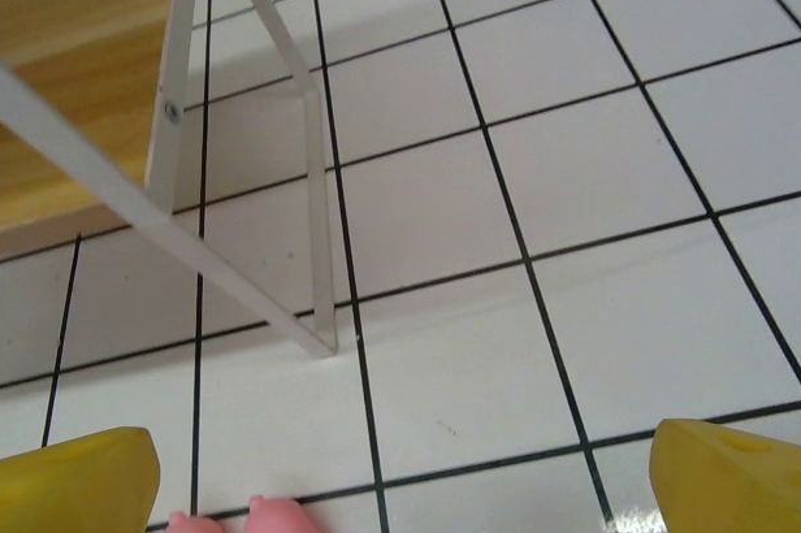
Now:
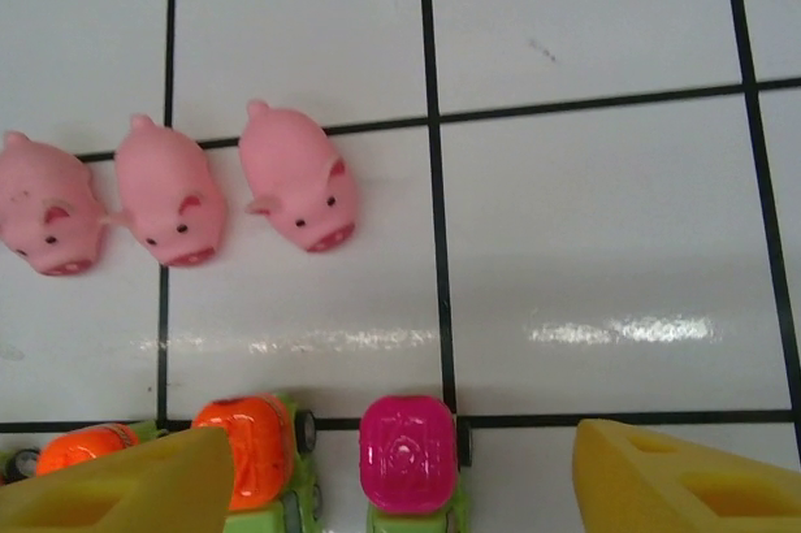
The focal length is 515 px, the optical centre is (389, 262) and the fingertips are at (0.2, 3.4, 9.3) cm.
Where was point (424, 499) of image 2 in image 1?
out of view
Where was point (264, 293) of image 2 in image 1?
out of view
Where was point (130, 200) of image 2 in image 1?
out of view
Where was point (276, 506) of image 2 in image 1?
out of view
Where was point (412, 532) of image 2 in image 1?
out of view
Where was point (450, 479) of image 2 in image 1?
out of view
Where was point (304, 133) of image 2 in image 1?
[288, 519]
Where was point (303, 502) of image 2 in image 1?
out of view
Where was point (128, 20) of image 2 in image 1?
[166, 418]
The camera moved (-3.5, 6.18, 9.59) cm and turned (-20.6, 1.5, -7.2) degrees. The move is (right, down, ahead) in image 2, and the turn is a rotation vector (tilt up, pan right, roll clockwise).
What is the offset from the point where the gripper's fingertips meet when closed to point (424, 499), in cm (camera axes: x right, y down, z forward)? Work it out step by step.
Same point in image 1: out of view, so can't triangulate
Estimated depth: about 13.5 cm
Right of the camera = (x - centre x) * depth / focal length = (424 - 389) * 13.5 / 515 = 0.9 cm
Down from the camera = (y - centre y) * depth / focal length = (499 - 262) * 13.5 / 515 = 6.2 cm
Offset = (right, down, depth) - fingertips = (0.9, 6.2, 13.5) - (0.2, 3.4, 9.3) = (0.7, 2.8, 4.2) cm
Between the fingers? no
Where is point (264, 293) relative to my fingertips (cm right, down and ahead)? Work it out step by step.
Same point in image 1: out of view, so can't triangulate
Estimated depth: about 17.8 cm
Right of the camera = (x - centre x) * depth / focal length = (264 - 389) * 17.8 / 515 = -4.3 cm
Down from the camera = (y - centre y) * depth / focal length = (293 - 262) * 17.8 / 515 = 1.1 cm
Offset = (right, down, depth) - fingertips = (-4.3, 1.1, 17.8) - (0.2, 3.4, 9.3) = (-4.5, -2.3, 8.5) cm
Between the fingers? no
